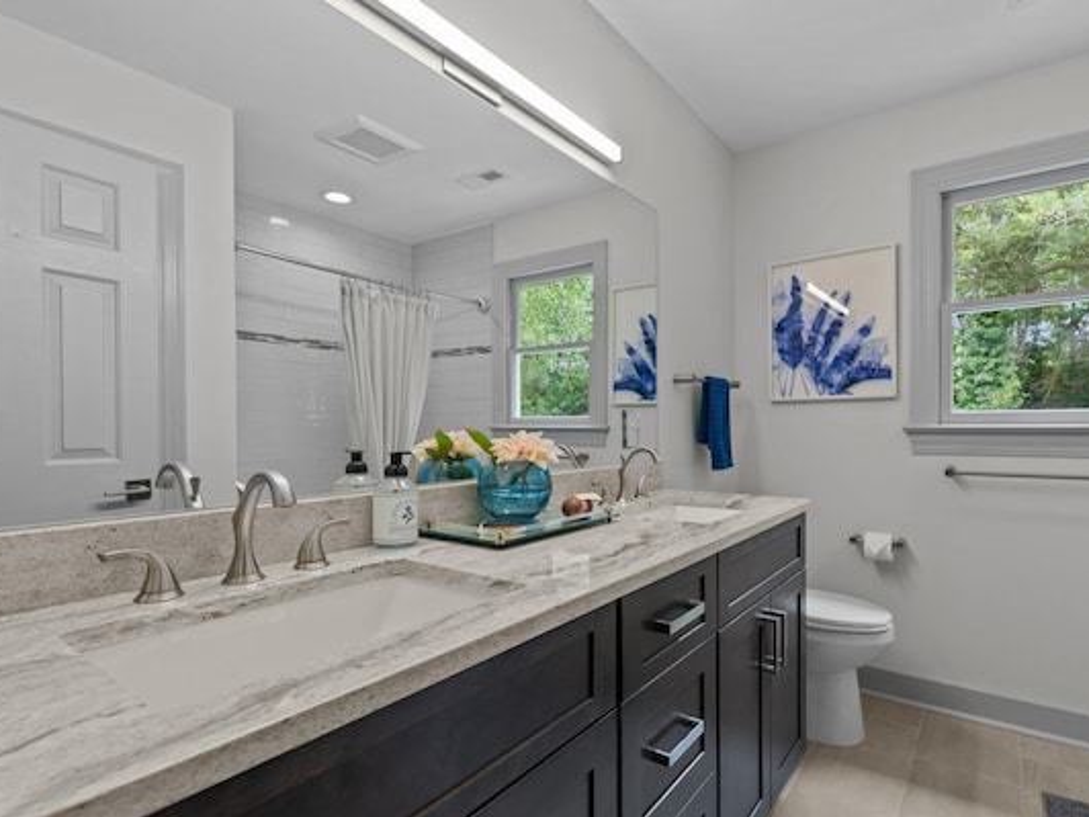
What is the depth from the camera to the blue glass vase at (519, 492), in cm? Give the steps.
Edges: (476, 490), (552, 490)
Physical size across the line of sight ≈ 18.1 cm
Apparent size = 552 - 476 = 76 px
Focal length ≈ 600 px
Depth = focal length · physical size / apparent size = 600 · 18.1 / 76 = 142.9 cm
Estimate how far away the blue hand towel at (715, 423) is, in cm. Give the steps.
Edges: (713, 375), (715, 471)
Physical size across the line of sight ≈ 39.1 cm
Apparent size = √((715 - 713)² + (471 - 375)²) = 96 px
Depth = focal length · physical size / apparent size = 600 · 39.1 / 96 = 244.4 cm
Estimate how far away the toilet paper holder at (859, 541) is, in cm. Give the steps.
Edges: (847, 539), (907, 543)
Physical size across the line of sight ≈ 25.3 cm
Apparent size = √((907 - 847)² + (543 - 539)²) = 60 px
Depth = focal length · physical size / apparent size = 600 · 25.3 / 60 = 253.0 cm
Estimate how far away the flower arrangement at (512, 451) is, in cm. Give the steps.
Edges: (468, 438), (558, 448)
Physical size across the line of sight ≈ 22.1 cm
Apparent size = √((558 - 468)² + (448 - 438)²) = 91 px
Depth = focal length · physical size / apparent size = 600 · 22.1 / 91 = 145.7 cm
